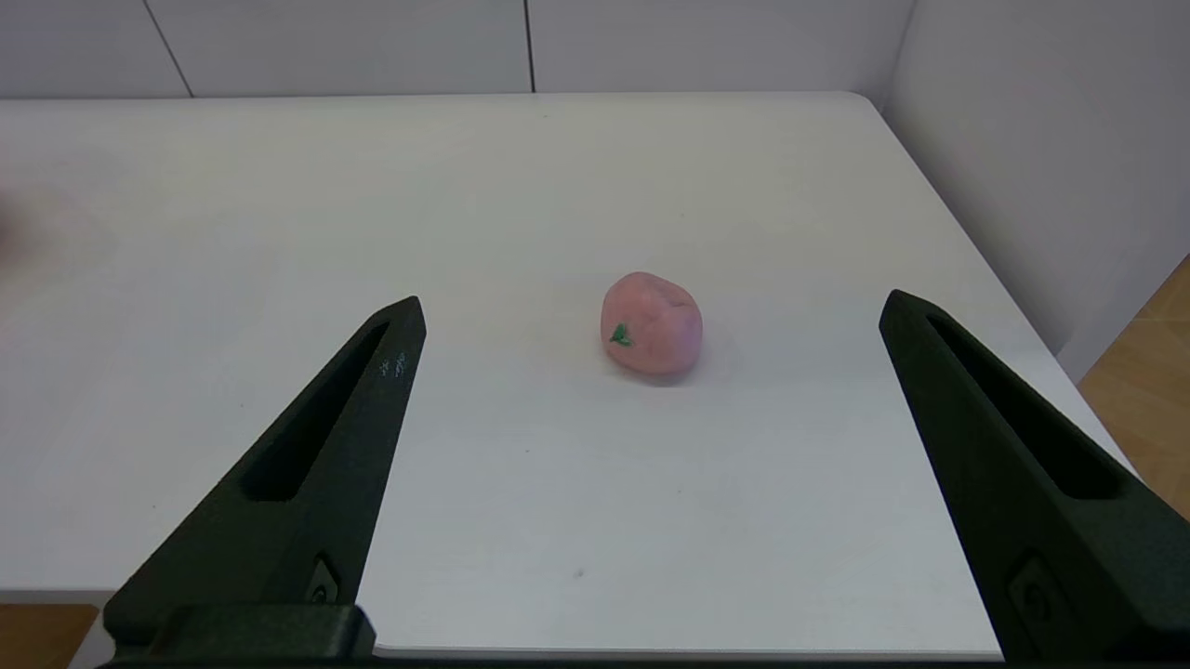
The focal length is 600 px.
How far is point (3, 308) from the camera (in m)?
0.398
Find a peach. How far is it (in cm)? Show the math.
Location: (652, 325)
Opposite edges: (601, 314), (702, 337)
Size in the image = √((702 − 601)² + (337 − 314)²) = 104 px
Physical size ≈ 5.6 cm
Distance = focal length × physical size ÷ size in the image = 600 × 5.6 ÷ 104 = 32.3 cm
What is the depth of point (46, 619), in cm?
24.7
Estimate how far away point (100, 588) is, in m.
0.252
